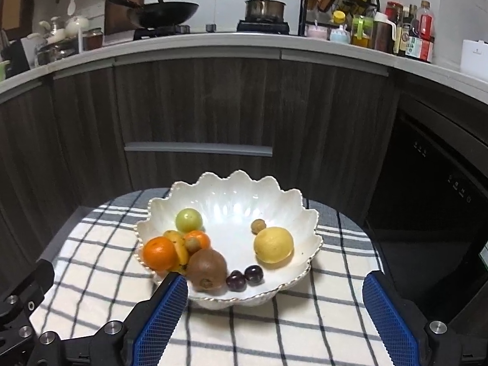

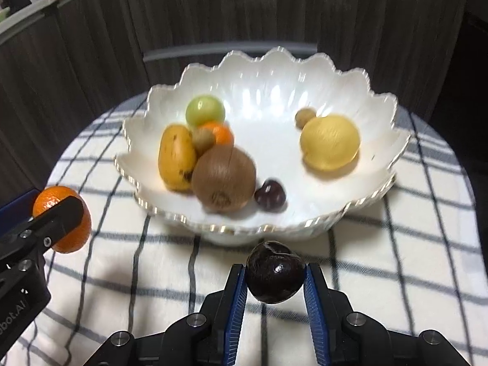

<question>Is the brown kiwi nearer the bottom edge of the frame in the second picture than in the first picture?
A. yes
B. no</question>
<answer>B. no</answer>
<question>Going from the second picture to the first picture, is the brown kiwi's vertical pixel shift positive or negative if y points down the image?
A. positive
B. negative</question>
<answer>A. positive</answer>
